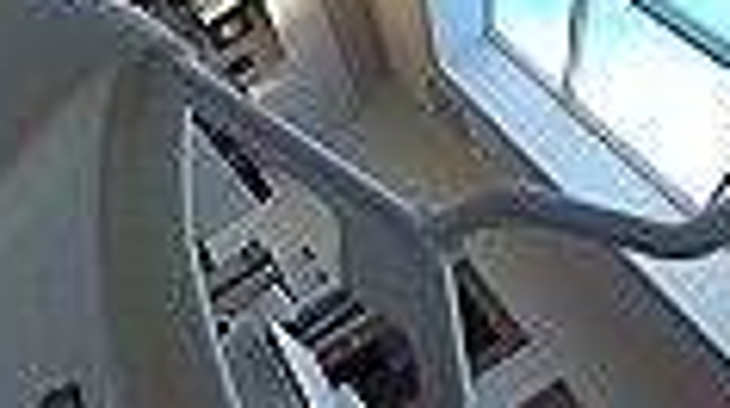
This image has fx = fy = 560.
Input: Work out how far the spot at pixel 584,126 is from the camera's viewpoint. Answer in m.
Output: 3.908 m
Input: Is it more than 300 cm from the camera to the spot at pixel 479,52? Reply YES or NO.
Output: YES
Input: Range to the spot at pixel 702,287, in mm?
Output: 3171 mm
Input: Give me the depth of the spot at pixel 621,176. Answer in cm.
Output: 365.8 cm
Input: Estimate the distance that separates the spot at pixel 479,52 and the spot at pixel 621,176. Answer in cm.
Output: 148.0 cm
